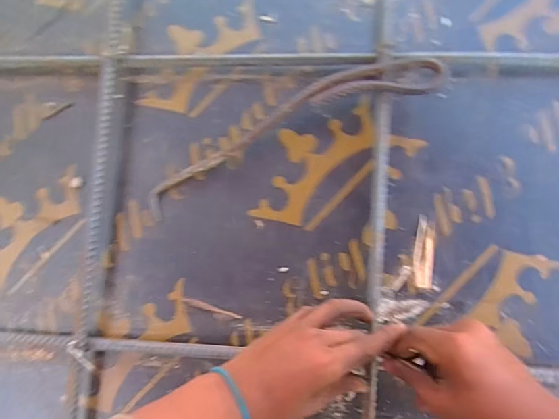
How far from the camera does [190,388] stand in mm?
315

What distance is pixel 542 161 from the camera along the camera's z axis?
0.424m

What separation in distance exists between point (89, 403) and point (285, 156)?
32.9 cm

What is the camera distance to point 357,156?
0.440m

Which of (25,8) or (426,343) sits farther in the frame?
(25,8)

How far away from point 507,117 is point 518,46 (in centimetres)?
7.8

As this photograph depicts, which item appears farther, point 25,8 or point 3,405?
point 25,8

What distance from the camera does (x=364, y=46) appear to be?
45.9 centimetres

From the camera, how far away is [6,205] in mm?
476

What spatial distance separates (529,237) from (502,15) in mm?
232

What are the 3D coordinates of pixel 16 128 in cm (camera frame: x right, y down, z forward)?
(-30.2, -9.3, 48.6)

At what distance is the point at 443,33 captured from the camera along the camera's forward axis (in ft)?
1.489

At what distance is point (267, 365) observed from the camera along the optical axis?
0.334 m

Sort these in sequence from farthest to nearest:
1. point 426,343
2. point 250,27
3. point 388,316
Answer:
point 250,27 > point 388,316 > point 426,343

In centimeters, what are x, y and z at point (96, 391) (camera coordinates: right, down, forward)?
(-19.2, 19.1, 44.4)

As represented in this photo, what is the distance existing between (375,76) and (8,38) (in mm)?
420

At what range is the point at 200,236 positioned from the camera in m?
0.449

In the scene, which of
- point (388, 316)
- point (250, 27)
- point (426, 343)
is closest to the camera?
point (426, 343)

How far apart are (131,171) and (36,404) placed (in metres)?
0.261

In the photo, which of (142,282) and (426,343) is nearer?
(426,343)

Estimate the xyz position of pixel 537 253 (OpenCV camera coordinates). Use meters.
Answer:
(0.256, 0.043, 0.420)

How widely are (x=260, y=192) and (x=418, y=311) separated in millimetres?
202

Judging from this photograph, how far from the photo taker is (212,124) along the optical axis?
0.462 m
